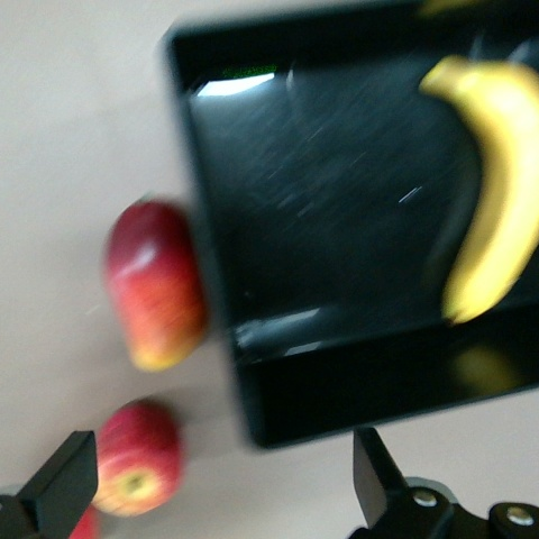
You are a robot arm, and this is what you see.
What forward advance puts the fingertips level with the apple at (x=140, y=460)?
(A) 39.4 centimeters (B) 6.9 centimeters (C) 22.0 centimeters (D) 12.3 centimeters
(D)
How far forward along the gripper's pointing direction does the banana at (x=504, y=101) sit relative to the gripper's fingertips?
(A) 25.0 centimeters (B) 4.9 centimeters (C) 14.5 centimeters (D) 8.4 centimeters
(C)
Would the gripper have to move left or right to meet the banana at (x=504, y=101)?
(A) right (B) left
(A)
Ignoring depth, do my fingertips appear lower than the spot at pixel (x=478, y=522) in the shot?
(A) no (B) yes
(A)
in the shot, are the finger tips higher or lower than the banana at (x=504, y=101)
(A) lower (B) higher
(A)
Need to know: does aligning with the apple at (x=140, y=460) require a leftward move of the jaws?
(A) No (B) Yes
(B)
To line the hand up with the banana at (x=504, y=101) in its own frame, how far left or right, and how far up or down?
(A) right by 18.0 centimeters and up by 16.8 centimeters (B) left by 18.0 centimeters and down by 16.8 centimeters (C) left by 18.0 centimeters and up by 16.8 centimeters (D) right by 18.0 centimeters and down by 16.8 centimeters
(A)
